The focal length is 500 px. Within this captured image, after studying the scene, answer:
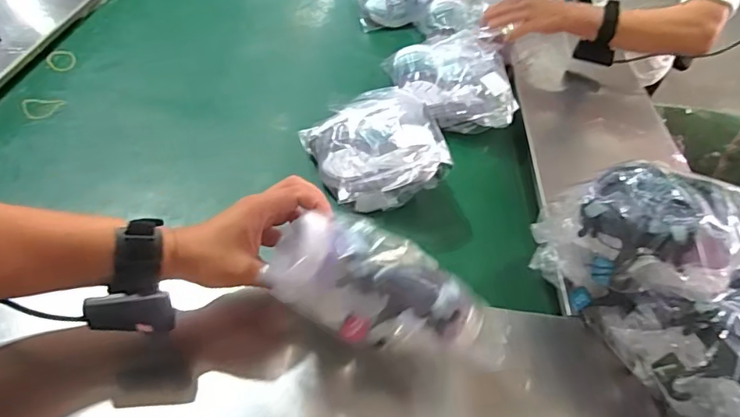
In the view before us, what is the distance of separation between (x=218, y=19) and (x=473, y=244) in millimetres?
728

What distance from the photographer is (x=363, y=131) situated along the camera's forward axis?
0.676m

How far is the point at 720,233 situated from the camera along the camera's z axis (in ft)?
1.394

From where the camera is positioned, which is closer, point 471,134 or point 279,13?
point 471,134

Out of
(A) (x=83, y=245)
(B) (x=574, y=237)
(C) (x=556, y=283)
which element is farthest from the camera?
(C) (x=556, y=283)

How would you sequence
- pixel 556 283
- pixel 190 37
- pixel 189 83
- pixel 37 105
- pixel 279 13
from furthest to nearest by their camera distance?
pixel 279 13
pixel 190 37
pixel 189 83
pixel 37 105
pixel 556 283

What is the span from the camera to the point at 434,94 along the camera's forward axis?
31.85 inches

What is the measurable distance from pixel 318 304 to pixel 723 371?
32.5cm

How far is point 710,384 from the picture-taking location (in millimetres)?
400

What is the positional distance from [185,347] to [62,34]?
65.0 cm

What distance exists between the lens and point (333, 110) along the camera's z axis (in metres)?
0.768

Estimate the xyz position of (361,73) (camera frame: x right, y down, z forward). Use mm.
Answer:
(-15, -242, 899)

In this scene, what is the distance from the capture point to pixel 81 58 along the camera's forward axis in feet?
2.767

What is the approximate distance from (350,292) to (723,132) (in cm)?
105.7

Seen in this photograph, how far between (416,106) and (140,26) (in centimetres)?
61.5

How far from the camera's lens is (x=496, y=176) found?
0.773 meters

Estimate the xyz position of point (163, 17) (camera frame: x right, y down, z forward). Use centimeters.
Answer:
(-40.7, -37.6, 99.3)

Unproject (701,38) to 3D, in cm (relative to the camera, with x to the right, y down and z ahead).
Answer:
(56.9, -29.2, 86.5)

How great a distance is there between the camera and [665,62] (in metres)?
1.117

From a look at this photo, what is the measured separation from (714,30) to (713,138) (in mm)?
330

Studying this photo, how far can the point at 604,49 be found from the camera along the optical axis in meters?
0.922

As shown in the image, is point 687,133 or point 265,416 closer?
point 265,416

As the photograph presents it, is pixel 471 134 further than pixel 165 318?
Yes
